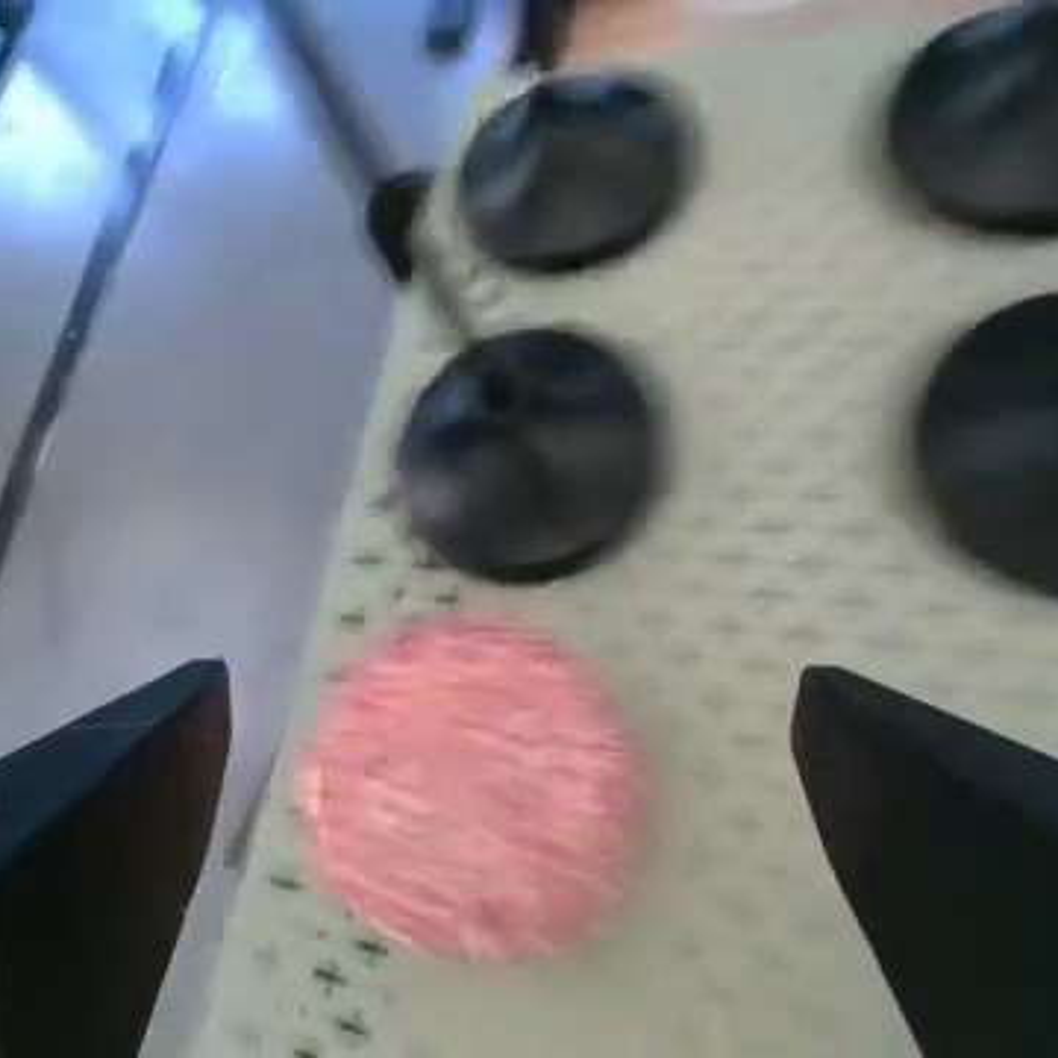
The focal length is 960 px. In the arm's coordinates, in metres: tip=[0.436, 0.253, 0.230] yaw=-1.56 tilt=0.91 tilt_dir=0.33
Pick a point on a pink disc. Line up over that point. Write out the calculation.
Pink disc: at (465, 792)
Where the gripper would land: (611, 808)
Error right in the picture ~ -0.024 m
Error up in the picture ~ 0.004 m
Picture right, in the arm's axes = (cos(yaw), sin(yaw)) = (cos(-1.56), sin(-1.56)) = (0.011, -1.000)
Picture up, in the arm's axes = (-sin(yaw), cos(yaw)) = (1.000, 0.011)
Move = error right * picture right + error up * picture up = -0.024 * (0.011, -1.000) + 0.004 * (1.000, 0.011) = (0.004, 0.024) m
Target = tip + move = (0.436, 0.253) + (0.004, 0.024) = (0.440, 0.277) m
Length of the move = sqrt(0.004**2 + 0.024**2) = 0.024 m
Lined up before the move (within 0.02 m)? 0.024 >= 0.02, so no
